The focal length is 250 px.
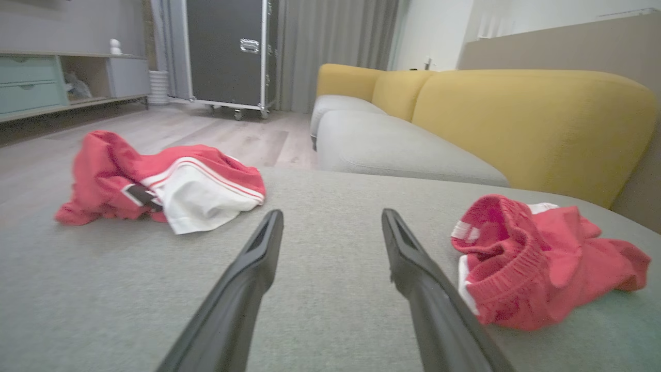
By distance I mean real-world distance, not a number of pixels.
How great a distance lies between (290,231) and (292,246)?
2.6 centimetres

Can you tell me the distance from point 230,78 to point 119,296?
2665 millimetres

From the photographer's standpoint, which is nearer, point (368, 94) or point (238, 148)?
point (238, 148)

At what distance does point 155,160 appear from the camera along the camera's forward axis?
11.57 inches

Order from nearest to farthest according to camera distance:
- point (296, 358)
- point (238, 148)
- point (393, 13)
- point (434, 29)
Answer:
point (296, 358)
point (238, 148)
point (434, 29)
point (393, 13)

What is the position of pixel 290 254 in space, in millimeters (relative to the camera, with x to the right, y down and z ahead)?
(-40, 57, 253)

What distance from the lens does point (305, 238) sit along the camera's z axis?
10.90 inches

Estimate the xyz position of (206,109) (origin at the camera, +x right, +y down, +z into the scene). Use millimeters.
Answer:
(-1442, -1024, 2899)

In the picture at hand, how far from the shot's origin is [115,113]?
2.238 meters

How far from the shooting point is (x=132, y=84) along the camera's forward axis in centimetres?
224.2

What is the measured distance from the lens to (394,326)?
201 millimetres

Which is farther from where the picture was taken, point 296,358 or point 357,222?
point 357,222

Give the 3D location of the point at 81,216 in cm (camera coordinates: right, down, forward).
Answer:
(-26.9, 2.1, 26.2)

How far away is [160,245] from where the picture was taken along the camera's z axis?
24.6 cm

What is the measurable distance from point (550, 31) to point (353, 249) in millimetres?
1499

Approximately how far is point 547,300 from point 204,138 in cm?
209.6

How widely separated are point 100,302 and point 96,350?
0.041m

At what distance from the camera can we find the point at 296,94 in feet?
11.875

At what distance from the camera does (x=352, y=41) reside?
11.150 ft

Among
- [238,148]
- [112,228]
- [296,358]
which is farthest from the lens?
[238,148]

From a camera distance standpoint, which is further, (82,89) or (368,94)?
(368,94)

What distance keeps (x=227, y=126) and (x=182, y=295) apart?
2.384 m

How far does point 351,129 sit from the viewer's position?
101.5cm
